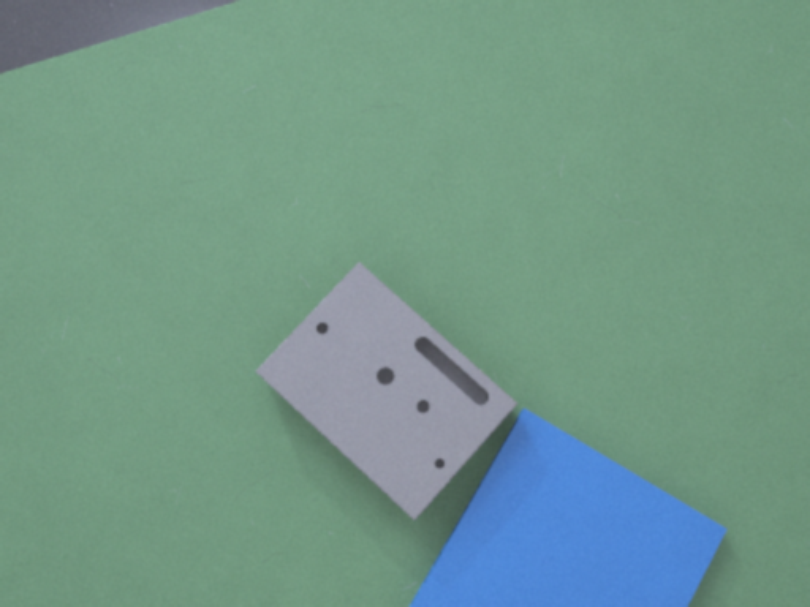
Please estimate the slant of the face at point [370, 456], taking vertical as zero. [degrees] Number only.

90

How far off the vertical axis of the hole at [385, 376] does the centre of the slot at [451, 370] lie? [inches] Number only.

1.2

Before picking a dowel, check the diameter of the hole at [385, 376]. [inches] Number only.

0.3

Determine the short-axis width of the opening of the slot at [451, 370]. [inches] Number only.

0.3

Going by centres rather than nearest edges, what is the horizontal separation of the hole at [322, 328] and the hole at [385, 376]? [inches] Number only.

1.4

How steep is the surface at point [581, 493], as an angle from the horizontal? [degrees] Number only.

0

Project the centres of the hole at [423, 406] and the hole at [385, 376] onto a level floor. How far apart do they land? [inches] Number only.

0.9

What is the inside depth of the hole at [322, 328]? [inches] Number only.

0.3

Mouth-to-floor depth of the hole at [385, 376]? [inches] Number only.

0.4

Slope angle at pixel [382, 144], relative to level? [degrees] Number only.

0

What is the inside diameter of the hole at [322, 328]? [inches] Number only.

0.2

